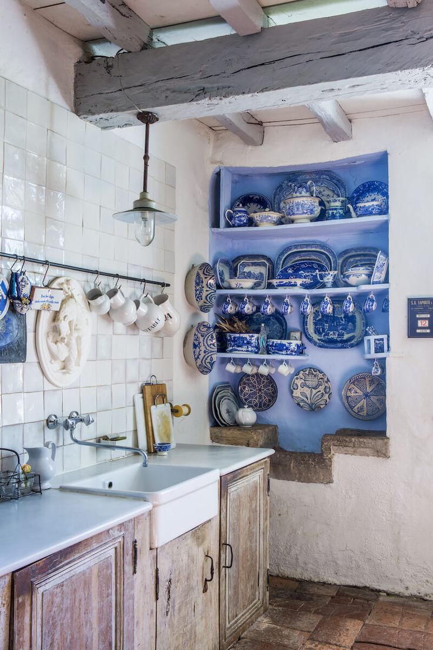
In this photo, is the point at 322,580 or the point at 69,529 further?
the point at 322,580

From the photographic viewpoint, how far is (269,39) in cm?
216

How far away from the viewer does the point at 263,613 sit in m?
2.89

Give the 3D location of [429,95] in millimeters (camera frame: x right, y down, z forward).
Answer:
(929, -999, 2609)

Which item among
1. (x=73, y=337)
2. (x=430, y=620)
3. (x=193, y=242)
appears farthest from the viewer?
(x=193, y=242)

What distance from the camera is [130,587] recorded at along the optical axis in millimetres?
1864

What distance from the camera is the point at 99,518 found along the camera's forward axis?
1.74 meters

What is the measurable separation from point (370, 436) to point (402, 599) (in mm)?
833

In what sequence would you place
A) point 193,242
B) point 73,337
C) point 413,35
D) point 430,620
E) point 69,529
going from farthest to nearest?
1. point 193,242
2. point 430,620
3. point 73,337
4. point 413,35
5. point 69,529

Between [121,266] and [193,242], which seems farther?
[193,242]

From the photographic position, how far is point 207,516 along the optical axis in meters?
2.36

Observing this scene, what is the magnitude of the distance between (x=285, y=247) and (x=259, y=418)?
1.08 meters

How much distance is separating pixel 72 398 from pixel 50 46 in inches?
55.1

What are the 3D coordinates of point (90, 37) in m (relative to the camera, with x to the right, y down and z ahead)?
(-0.52, -1.19, 2.49)

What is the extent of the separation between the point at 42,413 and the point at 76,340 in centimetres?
33

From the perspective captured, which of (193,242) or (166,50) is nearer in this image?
(166,50)

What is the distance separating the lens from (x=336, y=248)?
11.8 ft

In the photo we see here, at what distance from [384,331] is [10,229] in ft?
7.18

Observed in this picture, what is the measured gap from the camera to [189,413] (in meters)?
3.10

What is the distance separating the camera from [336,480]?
130 inches

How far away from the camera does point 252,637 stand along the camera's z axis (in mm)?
2645

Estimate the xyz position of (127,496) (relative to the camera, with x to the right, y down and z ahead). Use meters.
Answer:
(-0.30, 0.58, 2.02)

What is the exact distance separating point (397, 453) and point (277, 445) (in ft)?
2.46
